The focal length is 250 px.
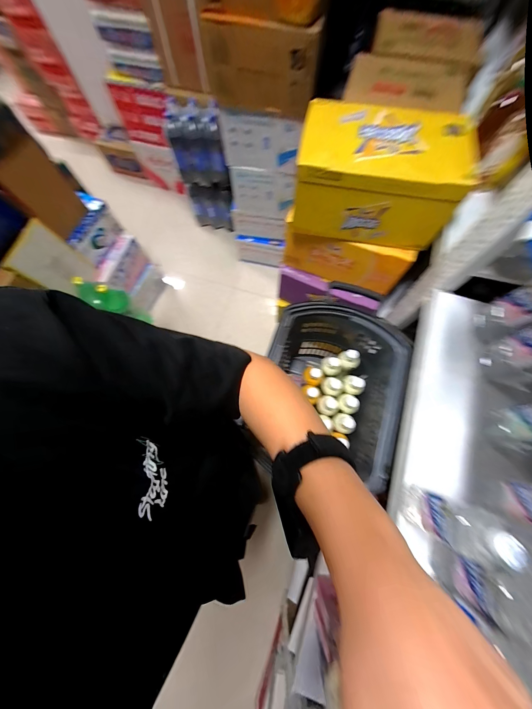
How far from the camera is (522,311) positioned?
46.1 centimetres

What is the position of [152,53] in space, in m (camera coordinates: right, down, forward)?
(-0.503, -1.339, 1.117)

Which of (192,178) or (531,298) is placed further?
(192,178)

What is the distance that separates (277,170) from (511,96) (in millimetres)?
752

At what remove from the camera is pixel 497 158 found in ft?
2.102

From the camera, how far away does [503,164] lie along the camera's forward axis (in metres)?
0.638

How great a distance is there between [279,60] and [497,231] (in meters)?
0.773

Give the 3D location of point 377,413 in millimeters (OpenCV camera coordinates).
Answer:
(316, 166, 710)

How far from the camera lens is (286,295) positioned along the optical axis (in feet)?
3.596

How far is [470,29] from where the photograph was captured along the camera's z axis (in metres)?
0.723

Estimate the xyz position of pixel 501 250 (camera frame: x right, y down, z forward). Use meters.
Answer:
(0.437, -0.194, 0.466)

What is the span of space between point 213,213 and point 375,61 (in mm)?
1145

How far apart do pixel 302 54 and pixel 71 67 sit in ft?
4.506

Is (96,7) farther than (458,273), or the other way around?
(96,7)

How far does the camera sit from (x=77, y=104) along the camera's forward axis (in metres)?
1.573

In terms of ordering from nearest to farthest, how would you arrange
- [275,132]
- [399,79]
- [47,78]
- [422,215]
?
[422,215], [399,79], [275,132], [47,78]

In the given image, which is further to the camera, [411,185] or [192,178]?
[192,178]

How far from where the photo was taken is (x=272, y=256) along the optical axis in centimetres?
157.4

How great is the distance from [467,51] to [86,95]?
1.891m

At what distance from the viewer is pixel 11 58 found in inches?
56.40

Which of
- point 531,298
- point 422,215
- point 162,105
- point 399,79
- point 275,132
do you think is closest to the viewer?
point 531,298

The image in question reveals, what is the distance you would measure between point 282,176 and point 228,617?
2351 millimetres

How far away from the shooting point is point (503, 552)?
29.3 cm
